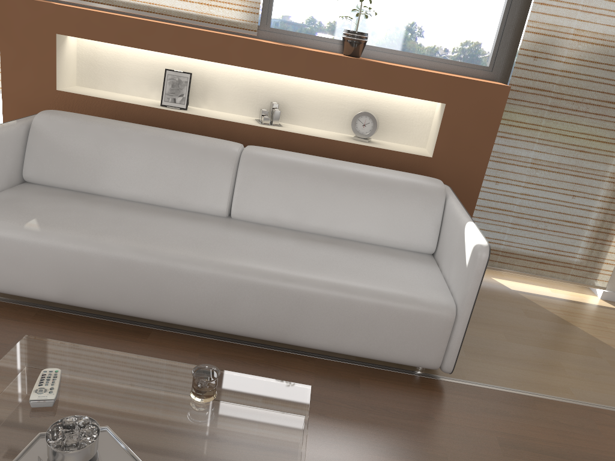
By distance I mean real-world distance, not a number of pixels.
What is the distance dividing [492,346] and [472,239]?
0.79 m

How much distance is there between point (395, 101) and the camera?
3274mm

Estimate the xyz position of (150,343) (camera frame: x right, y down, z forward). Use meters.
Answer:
(-0.65, 0.47, 2.21)

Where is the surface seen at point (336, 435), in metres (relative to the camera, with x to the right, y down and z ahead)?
(0.10, 0.73, 1.90)

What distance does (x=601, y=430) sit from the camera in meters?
2.18

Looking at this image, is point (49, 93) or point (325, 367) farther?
point (49, 93)

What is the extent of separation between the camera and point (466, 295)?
2.12 meters

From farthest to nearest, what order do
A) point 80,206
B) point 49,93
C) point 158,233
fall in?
point 49,93
point 80,206
point 158,233

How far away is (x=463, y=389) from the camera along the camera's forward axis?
229cm

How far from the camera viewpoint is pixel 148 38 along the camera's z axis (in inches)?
118

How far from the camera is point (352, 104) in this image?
3295 mm

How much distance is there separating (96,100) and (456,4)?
2198mm

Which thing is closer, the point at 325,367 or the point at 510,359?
the point at 325,367

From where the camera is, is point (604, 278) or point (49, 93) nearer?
point (49, 93)

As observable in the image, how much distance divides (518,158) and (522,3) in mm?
893

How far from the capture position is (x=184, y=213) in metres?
2.63

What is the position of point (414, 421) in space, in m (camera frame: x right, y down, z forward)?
(0.41, 0.73, 2.04)

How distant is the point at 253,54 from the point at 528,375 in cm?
219

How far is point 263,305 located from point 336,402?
477 millimetres

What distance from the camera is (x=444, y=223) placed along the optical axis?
8.57 ft

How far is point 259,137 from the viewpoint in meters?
3.15

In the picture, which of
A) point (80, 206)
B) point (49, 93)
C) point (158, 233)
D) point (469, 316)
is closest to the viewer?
point (469, 316)

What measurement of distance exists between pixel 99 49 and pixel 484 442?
3.00 metres
